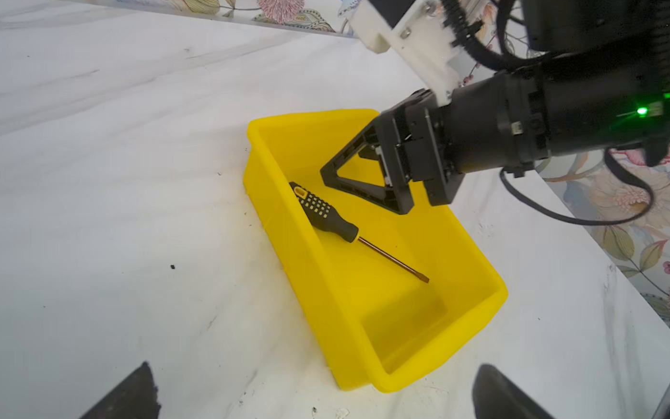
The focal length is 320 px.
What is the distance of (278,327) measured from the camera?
10.78 inches

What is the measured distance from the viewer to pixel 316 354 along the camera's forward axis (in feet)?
0.91

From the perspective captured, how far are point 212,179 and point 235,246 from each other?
0.244 ft

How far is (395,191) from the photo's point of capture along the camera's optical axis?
0.730 ft

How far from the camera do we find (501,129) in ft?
0.64

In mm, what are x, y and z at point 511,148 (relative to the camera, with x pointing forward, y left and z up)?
(197, -104, 34)

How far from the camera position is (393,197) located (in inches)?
8.98

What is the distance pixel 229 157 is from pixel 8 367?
0.23 metres

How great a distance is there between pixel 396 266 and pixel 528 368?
18.2 centimetres

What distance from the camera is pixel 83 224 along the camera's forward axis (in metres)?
0.25

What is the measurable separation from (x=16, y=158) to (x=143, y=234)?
0.12 meters

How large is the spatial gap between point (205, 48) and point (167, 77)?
86 mm

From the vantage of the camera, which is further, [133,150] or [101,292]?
[133,150]

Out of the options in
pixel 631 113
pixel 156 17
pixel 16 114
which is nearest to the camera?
pixel 631 113

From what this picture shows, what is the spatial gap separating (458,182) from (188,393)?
0.23m

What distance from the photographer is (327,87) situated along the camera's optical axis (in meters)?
0.50

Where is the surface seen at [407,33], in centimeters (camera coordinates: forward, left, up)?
(20.5, -4.5, 10.4)

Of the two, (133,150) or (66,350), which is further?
(133,150)

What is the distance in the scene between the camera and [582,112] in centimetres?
17.3

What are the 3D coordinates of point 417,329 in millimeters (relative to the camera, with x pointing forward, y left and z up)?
(330, -81, -113)

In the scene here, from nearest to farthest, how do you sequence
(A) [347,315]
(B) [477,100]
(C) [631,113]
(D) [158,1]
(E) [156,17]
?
(C) [631,113] < (B) [477,100] < (A) [347,315] < (E) [156,17] < (D) [158,1]

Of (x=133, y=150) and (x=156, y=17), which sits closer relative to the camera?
(x=133, y=150)

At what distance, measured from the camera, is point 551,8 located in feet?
0.49
